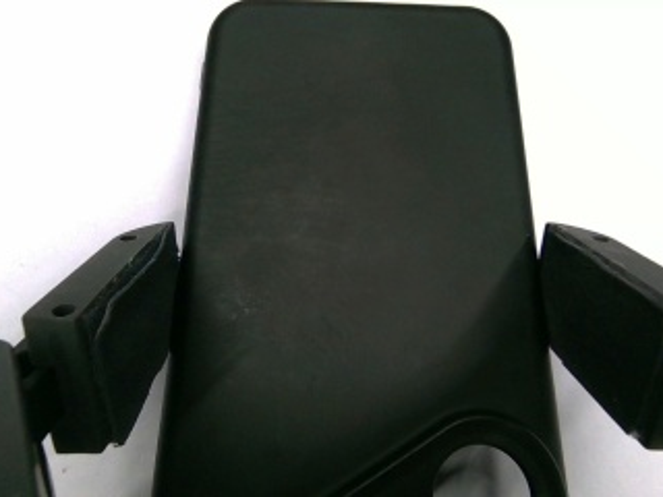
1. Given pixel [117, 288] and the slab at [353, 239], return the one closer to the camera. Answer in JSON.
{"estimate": "pixel [117, 288]"}
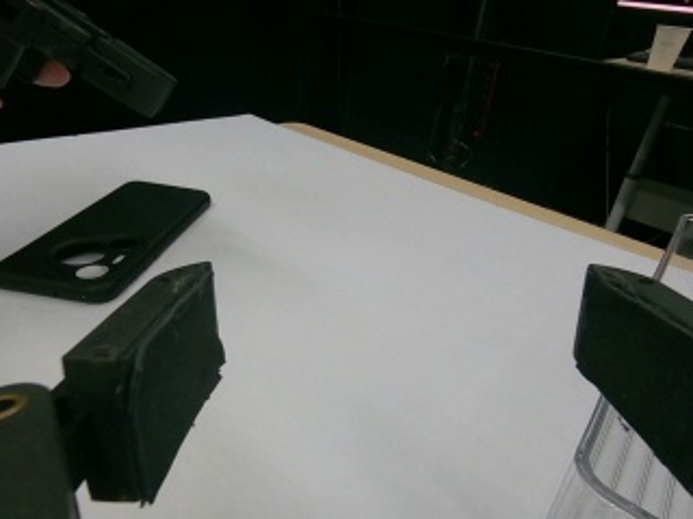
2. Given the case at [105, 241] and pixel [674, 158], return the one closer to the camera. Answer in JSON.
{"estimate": "case at [105, 241]"}
